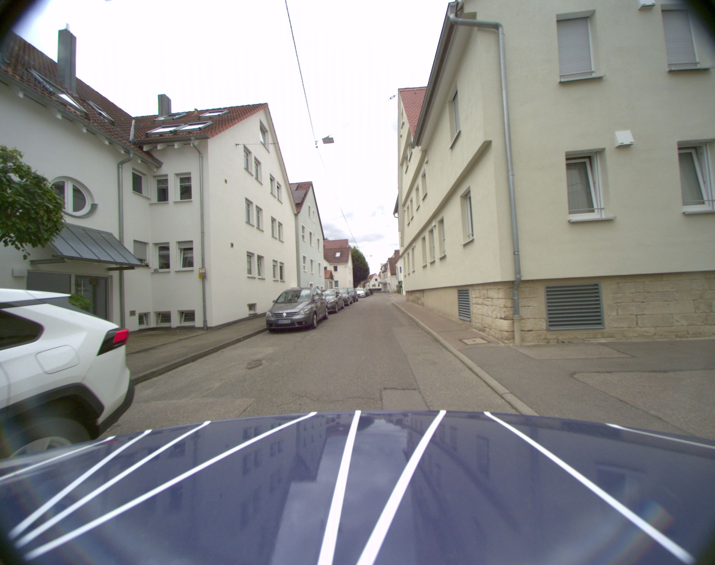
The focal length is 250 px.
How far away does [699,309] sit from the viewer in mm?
4914

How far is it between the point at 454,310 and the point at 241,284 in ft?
31.0

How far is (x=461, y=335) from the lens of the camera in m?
7.14

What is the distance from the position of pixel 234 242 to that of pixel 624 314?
1305cm

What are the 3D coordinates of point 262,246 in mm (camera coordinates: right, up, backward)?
(-5493, 2204, -14287)

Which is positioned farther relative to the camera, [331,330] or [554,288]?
[331,330]

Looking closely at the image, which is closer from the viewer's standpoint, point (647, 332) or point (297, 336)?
point (647, 332)

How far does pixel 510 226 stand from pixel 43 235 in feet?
30.4

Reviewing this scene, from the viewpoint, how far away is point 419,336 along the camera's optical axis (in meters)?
8.10

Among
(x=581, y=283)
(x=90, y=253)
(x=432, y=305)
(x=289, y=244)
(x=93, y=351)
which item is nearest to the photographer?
(x=93, y=351)

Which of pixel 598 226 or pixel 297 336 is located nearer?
pixel 598 226

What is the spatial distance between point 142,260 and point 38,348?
32.7 ft

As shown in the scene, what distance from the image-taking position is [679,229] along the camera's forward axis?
16.0ft

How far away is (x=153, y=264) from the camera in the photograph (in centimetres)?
1002

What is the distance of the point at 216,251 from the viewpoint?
10190mm

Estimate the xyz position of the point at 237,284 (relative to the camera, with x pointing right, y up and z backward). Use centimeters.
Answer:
(-561, 5, -1161)

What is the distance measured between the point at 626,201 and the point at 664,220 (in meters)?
0.80

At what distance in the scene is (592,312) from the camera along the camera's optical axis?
16.8 feet

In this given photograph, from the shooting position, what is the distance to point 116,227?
8723mm

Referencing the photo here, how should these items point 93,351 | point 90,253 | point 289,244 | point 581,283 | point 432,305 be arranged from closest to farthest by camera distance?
point 93,351 → point 581,283 → point 90,253 → point 432,305 → point 289,244

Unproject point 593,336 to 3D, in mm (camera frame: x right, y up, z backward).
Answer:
(4718, -1027, -5054)

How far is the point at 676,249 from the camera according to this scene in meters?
4.85

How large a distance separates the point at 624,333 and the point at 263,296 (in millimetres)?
13912
